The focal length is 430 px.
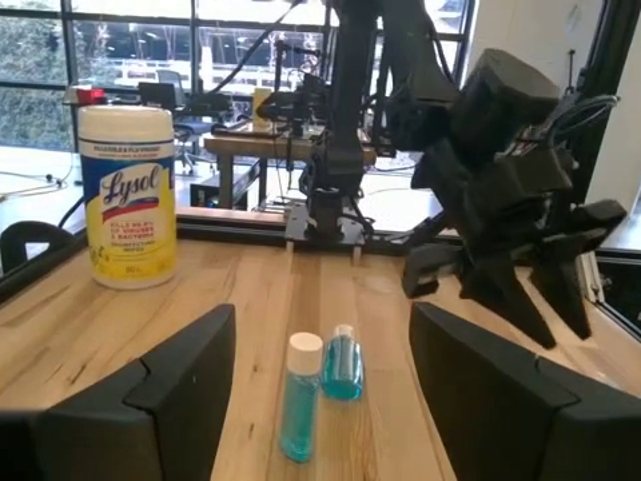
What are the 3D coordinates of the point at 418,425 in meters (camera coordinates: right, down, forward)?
(0.078, 0.148, 0.349)

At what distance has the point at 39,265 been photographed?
528 mm

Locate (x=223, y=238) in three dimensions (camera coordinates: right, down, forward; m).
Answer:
(-0.160, -0.003, 0.704)

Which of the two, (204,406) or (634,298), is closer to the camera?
(204,406)

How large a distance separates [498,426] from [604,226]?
357 millimetres

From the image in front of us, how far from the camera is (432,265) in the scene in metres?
0.351

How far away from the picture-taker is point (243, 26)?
162.34 inches

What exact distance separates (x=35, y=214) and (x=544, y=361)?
4.052 metres

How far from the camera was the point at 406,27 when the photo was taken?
1.537ft

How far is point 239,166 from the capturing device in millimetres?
2200

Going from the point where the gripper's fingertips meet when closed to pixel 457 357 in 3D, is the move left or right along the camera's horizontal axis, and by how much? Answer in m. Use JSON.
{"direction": "right", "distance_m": 0.024}

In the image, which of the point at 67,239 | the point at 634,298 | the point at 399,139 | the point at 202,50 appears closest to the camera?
the point at 399,139

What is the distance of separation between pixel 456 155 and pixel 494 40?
14.225ft

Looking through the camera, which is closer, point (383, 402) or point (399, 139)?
point (383, 402)

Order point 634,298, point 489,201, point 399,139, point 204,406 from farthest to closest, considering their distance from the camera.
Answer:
point 634,298
point 399,139
point 489,201
point 204,406

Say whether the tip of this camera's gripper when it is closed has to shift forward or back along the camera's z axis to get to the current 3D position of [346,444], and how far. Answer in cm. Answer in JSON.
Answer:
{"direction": "forward", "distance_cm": 21.2}

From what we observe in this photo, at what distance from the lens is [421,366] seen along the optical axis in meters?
0.101

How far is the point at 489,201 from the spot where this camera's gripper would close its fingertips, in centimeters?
28.5

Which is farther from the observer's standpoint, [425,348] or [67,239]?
[67,239]

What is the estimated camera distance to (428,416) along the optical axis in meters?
0.360

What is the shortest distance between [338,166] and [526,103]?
0.326 metres

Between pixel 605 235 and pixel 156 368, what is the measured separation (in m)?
0.410

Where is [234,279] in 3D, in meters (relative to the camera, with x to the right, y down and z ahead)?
(-0.116, 0.053, 0.572)

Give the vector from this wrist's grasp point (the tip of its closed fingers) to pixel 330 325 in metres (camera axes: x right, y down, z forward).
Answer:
(0.008, 0.074, 0.372)

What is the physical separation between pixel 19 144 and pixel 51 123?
0.473 m

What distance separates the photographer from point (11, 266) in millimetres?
573

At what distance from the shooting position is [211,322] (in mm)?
90
